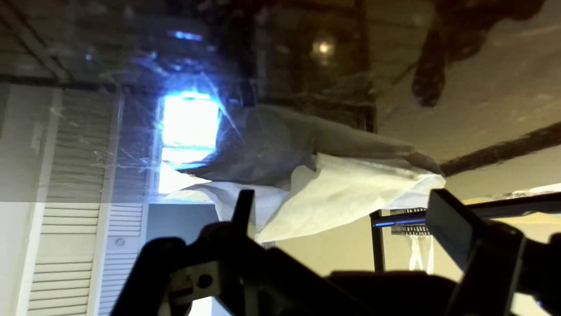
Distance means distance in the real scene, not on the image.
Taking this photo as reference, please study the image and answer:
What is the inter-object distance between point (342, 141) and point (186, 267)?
8.8 centimetres

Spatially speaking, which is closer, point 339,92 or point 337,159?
point 339,92

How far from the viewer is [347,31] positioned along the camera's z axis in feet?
0.243

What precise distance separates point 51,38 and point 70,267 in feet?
4.938

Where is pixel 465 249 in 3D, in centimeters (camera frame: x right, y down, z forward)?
(7.3, 3.6, 12.9)

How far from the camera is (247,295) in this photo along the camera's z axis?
9.7cm

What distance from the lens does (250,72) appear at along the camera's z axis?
0.090m

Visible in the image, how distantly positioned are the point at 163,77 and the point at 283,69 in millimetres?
34

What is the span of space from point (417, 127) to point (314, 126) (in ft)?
0.147

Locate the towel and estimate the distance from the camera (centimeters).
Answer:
[337,189], 18.2 centimeters

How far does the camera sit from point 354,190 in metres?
0.187

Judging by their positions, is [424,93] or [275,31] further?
[424,93]

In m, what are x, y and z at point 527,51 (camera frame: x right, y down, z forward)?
(0.063, -0.028, 0.084)

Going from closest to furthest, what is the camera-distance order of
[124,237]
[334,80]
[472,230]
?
[334,80] < [472,230] < [124,237]

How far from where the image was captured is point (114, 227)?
74.43 inches

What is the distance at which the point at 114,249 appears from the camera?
1.862 meters

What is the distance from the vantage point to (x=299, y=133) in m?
0.141

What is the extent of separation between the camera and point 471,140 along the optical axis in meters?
0.158
